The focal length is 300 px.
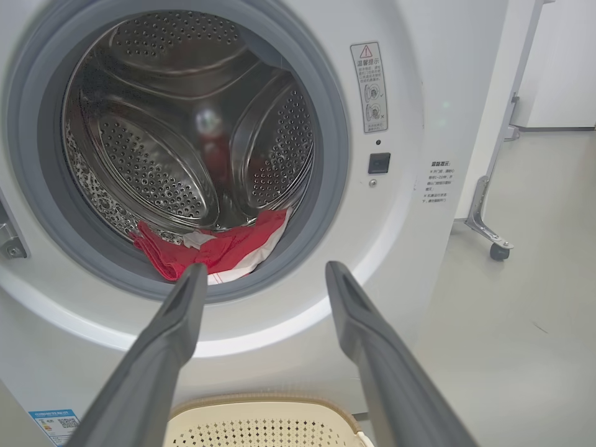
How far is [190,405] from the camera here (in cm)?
42.8

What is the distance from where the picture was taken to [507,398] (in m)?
0.70

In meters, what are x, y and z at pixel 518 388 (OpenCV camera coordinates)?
(0.521, 0.391, 0.732)

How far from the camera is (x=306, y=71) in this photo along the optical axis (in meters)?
0.28

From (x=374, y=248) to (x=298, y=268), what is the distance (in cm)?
9.6

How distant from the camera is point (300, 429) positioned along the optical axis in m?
0.44

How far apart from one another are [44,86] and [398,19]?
1.059ft

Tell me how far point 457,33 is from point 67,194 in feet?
1.39

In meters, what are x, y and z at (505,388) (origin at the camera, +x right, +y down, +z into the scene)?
(0.486, 0.387, 0.725)

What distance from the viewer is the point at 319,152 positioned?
0.33 meters

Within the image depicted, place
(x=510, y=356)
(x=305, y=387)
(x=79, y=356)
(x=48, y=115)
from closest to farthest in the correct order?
(x=48, y=115), (x=79, y=356), (x=305, y=387), (x=510, y=356)

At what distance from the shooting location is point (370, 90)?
307 millimetres

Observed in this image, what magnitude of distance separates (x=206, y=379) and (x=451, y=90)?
0.47m

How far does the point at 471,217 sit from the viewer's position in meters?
1.18

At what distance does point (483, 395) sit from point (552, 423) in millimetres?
143

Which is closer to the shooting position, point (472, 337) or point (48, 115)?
point (48, 115)

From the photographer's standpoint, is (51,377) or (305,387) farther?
(305,387)

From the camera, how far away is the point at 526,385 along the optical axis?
29.28 inches

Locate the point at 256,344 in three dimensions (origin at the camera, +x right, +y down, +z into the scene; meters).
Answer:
(-0.059, 0.172, 0.416)

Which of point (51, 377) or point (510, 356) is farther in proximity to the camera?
point (510, 356)

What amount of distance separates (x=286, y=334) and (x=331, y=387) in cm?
17.3

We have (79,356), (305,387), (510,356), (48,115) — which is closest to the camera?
(48,115)

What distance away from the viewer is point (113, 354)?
1.204ft
